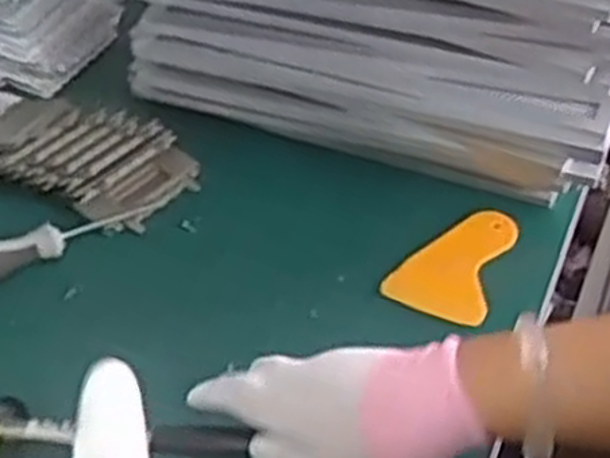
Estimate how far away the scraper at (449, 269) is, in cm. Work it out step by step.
Edge pixels: (488, 209), (442, 322)
True size: about 8.4 cm
Size in pixels = sqrt((488 - 442)^2 + (322 - 209)^2) = 122 px
Focal length: about 1040 px
Distance = focal length * true size / size in pixels = 1040 * 8.4 / 122 = 71.6 cm
